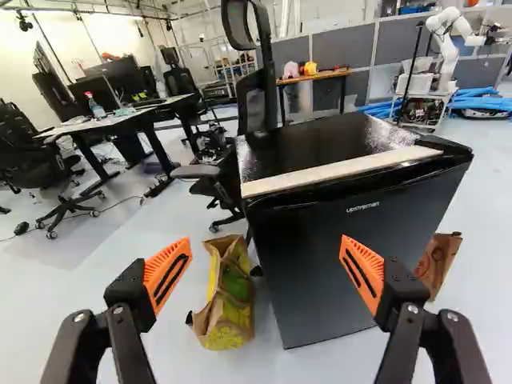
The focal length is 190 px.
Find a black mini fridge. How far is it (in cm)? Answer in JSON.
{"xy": [324, 179], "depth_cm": 36.8}
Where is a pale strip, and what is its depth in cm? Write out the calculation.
Pixel: (344, 168)
Edges: (240, 191), (433, 149)
Apparent span = sqrt((433 - 240)^2 + (191 - 149)^2) = 198 px
True span: about 41.5 cm
Distance = focal length * true span / apparent span = 190 * 41.5 / 198 = 39.8 cm
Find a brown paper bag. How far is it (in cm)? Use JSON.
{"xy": [434, 264], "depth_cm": 80.5}
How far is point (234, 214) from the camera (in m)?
1.023
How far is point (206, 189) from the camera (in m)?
1.068
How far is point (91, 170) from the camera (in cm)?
298.4
